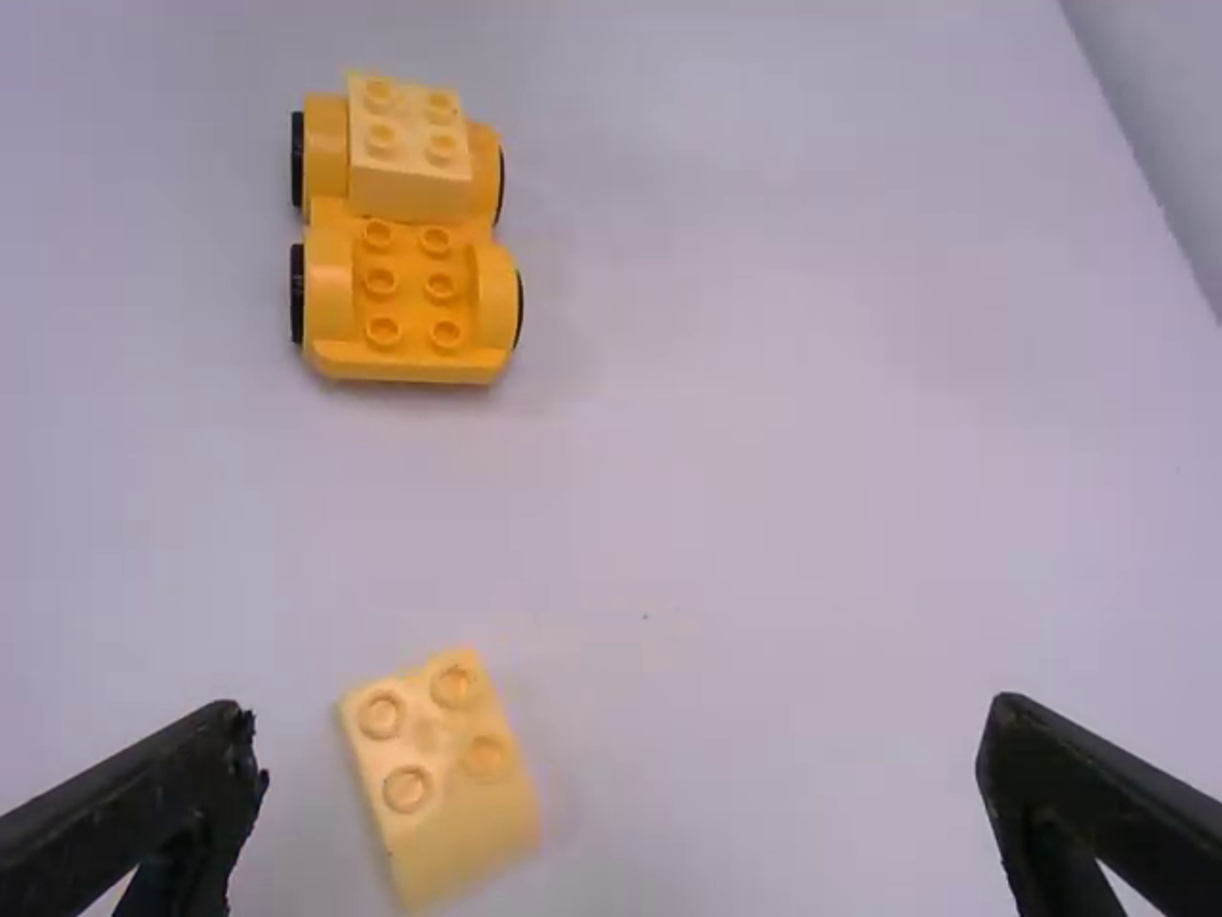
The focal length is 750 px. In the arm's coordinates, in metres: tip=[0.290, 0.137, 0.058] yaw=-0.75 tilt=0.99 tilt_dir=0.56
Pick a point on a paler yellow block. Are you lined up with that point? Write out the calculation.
Paler yellow block: at (411, 176)
Spot straight below the gripper: (482, 792)
Error right in the picture: about -0.036 m
Error up in the picture: about 0.149 m
Picture right, in the arm's axes = (cos(yaw), sin(yaw)) = (cos(-0.75), sin(-0.75)) = (0.732, -0.682)
Picture up, in the arm's axes = (-sin(yaw), cos(yaw)) = (0.682, 0.732)
Move = error right * picture right + error up * picture up = -0.036 * (0.732, -0.682) + 0.149 * (0.682, 0.732) = (0.075, 0.134) m
New position = tip + move = (0.290, 0.137) + (0.075, 0.134) = (0.365, 0.271) m
Length of the move = sqrt(0.075^2 + 0.134^2) = 0.154 m
Lined up (within 0.02 m)? 0.154 >= 0.02, so no
